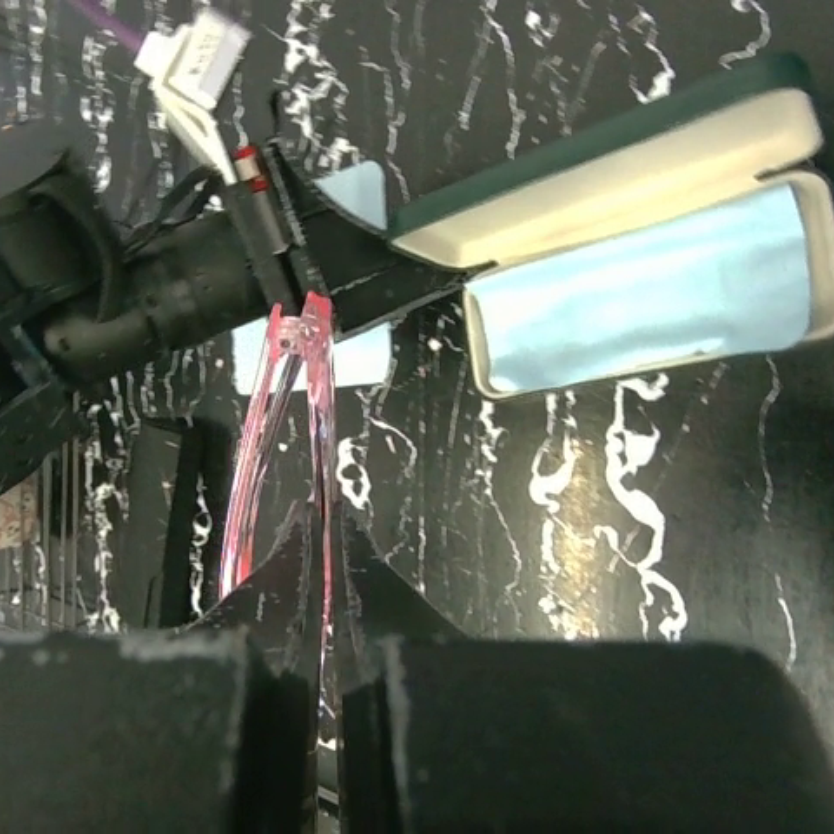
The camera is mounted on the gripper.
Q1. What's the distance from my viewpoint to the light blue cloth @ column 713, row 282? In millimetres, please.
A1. 283 millimetres.

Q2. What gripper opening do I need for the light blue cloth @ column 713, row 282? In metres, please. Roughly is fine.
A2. The light blue cloth @ column 713, row 282: about 0.06 metres.

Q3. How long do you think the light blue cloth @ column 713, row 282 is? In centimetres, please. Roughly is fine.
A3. Around 14 centimetres long.

